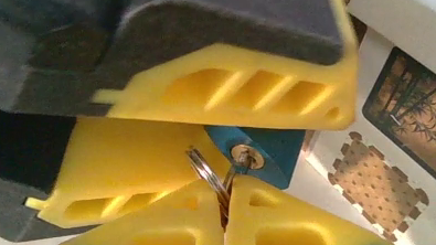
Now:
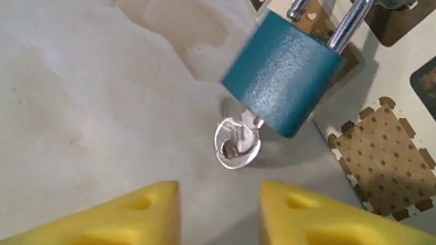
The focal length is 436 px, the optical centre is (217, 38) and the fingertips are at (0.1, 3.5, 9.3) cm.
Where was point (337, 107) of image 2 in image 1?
[323, 150]
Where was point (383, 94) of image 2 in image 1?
[350, 130]
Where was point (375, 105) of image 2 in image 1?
[348, 140]
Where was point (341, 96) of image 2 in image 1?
[323, 139]
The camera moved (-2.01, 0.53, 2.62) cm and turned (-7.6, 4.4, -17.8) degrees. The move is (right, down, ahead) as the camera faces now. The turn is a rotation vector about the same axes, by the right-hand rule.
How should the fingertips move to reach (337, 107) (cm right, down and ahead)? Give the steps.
Match in image 1: (323, 150)
Lens distortion: small
Corrected for the turn = (323, 150) rotated by (7.6, -4.4, 17.8) degrees = (257, 111)
Parallax in x = 257 - 337 = -80 px
Pixels from centre = 257 - 217 = 40 px
Depth = (focal length · move right - pixels from centre · move ahead) / parallax = (436 · (-2.01) - 40 · 2.62) / (-80) = (-876.36 - 104.8) / (-80) = -981.16 / (-80) = 12.3 cm
Right of the camera = (x - centre x) · depth / focal length = (337 - 217) · 12.3 / 436 = 3.4 cm
Down from the camera = (y - centre y) · depth / focal length = (107 - 38) · 12.3 / 436 = 1.9 cm
Offset = (right, down, depth) - fingertips = (3.4, 1.9, 12.3) - (0.1, 3.5, 9.3) = (3.3, -1.6, 3.0) cm
Between the fingers? no
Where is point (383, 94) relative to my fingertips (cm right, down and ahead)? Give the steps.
Match in image 1: (350, 130)
Lens distortion: small
Corrected for the turn = (350, 130) rotated by (7.6, -4.4, 17.8) degrees = (288, 100)
Parallax in x = 288 - 383 = -95 px
Pixels from centre = 288 - 217 = 71 px
Depth = (focal length · move right - pixels from centre · move ahead) / parallax = (436 · (-2.01) - 71 · 2.62) / (-95) = (-876.36 - 186.02) / (-95) = -1062.38 / (-95) = 11.2 cm
Right of the camera = (x - centre x) · depth / focal length = (383 - 217) · 11.2 / 436 = 4.3 cm
Down from the camera = (y - centre y) · depth / focal length = (94 - 38) · 11.2 / 436 = 1.4 cm
Offset = (right, down, depth) - fingertips = (4.3, 1.4, 11.2) - (0.1, 3.5, 9.3) = (4.2, -2.1, 1.9) cm
Between the fingers? no
